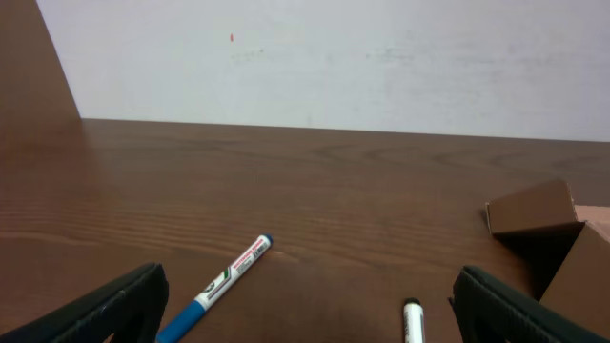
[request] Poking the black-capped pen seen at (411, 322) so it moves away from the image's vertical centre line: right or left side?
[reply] left
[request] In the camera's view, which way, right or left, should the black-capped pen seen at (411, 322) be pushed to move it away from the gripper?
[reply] right
